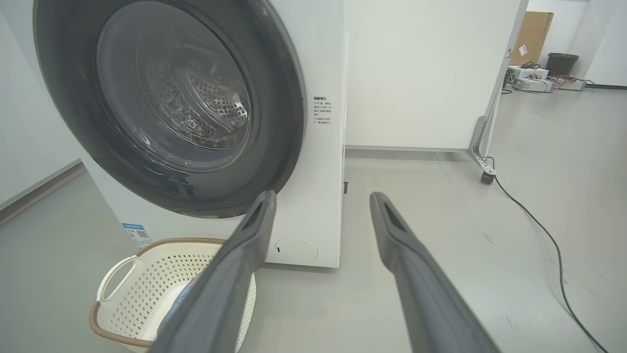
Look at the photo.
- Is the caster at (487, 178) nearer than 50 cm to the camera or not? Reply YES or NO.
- NO
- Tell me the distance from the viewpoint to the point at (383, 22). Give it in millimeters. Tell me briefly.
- The range from the camera to the point at (383, 22) is 802 mm.
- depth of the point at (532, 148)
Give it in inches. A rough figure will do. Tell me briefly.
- The point at (532, 148) sits 47 in from the camera.
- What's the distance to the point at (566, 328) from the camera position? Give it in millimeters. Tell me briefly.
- The point at (566, 328) appears at a camera distance of 488 mm.
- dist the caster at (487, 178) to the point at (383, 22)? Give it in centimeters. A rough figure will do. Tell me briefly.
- The point at (383, 22) lies at a distance from the caster at (487, 178) of about 70 cm.
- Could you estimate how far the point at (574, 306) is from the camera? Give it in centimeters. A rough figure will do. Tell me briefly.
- The distance from the camera to the point at (574, 306) is 53 cm.
